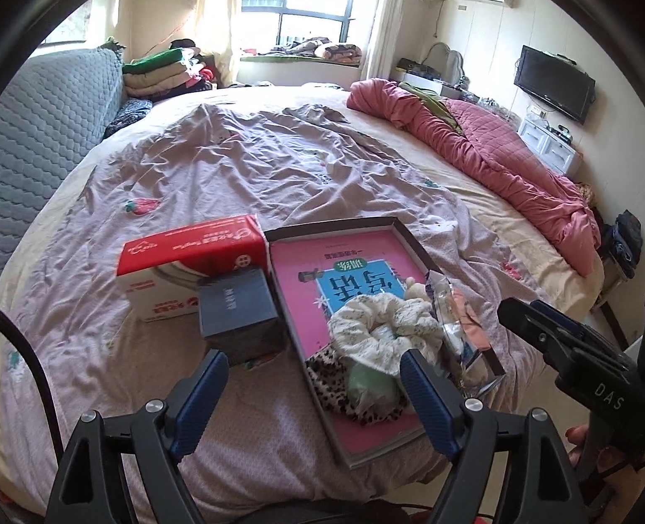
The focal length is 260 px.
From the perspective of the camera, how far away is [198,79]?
51.83 inches

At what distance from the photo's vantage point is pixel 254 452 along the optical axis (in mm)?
183

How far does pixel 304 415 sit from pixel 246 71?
2988 millimetres

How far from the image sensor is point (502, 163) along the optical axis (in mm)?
662

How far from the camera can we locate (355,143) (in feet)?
2.32

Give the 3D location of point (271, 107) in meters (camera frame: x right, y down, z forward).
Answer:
(-0.213, -0.680, 0.957)

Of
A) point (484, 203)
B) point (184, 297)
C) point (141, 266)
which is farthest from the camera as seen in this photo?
point (484, 203)

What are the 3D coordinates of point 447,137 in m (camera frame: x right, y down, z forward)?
(0.464, -0.471, 0.797)

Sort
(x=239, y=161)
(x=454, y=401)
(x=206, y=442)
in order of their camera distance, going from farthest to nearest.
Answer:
(x=239, y=161) → (x=206, y=442) → (x=454, y=401)

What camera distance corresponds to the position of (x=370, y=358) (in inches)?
7.30

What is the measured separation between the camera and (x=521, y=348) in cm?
30.3

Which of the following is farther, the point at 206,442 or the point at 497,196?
the point at 497,196

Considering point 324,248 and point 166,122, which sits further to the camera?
point 166,122

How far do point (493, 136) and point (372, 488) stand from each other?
3.658 ft

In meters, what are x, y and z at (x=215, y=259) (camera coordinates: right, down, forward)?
(-0.113, -0.004, 0.254)

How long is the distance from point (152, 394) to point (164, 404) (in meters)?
0.20

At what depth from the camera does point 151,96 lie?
3.767 ft

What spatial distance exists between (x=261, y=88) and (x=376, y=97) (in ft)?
2.58

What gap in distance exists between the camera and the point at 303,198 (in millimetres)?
467

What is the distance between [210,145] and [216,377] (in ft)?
2.21

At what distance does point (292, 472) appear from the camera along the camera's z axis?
0.571ft

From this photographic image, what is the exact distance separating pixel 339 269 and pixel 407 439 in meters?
0.23
